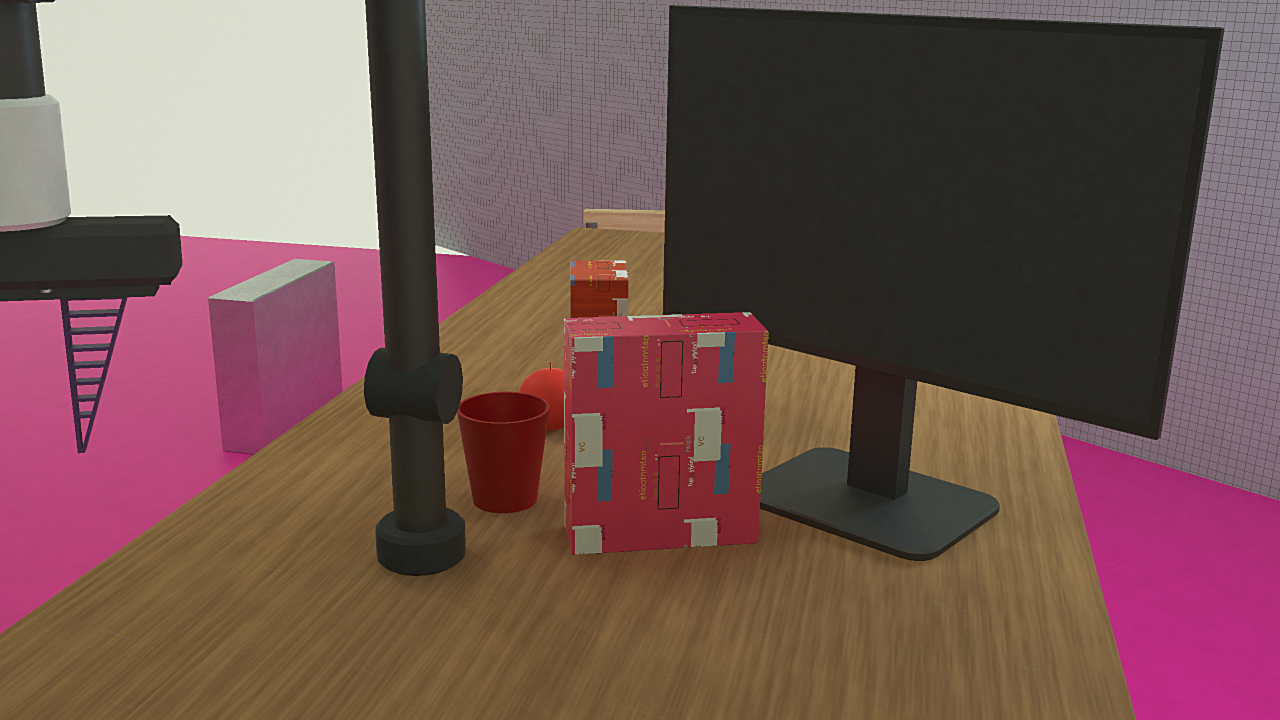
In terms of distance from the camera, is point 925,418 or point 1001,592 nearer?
point 1001,592

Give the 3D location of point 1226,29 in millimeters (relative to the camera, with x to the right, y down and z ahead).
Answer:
(1581, -891, 3295)

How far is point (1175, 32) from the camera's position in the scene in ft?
3.050

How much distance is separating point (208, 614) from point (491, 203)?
5060mm

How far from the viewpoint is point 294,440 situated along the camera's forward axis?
135.6 cm

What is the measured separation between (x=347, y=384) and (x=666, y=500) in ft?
10.922

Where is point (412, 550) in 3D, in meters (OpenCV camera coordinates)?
(-0.195, 0.163, 1.049)

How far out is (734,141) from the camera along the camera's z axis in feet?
4.006

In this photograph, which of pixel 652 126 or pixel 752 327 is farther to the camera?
pixel 652 126

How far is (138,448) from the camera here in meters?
3.676

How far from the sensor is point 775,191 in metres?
1.202

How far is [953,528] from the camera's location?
1144 mm

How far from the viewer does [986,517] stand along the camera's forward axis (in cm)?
117.5

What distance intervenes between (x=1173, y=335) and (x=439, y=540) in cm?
63.1

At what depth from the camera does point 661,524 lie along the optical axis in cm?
110.7

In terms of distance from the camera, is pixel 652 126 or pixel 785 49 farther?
pixel 652 126

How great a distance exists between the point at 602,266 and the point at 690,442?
43.6 centimetres
